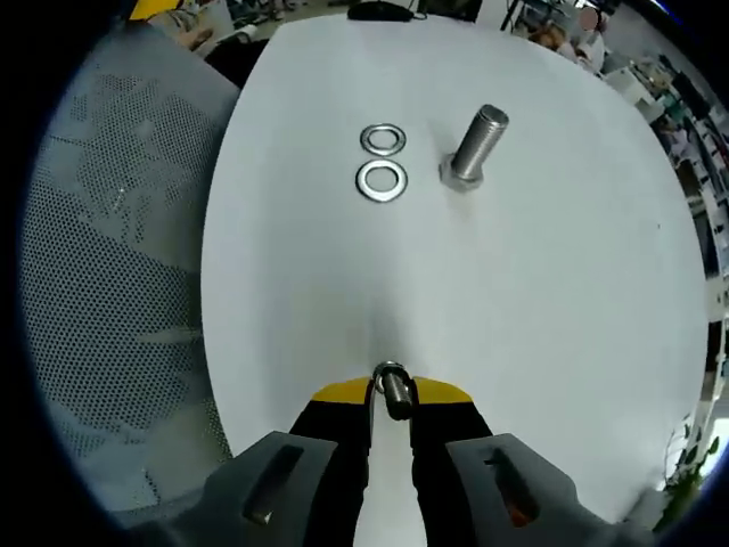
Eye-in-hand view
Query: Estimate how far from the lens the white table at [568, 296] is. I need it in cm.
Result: 15.1 cm from the camera.
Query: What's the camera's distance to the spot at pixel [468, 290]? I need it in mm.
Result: The camera is 147 mm from the spot at pixel [468, 290].
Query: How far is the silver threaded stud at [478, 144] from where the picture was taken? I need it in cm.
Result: Maybe 11.9 cm.
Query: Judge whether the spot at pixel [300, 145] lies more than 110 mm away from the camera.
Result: Yep
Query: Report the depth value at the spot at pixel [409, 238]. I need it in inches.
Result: Roughly 6.0 in.
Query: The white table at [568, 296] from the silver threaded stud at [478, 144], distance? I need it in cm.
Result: About 13.7 cm.
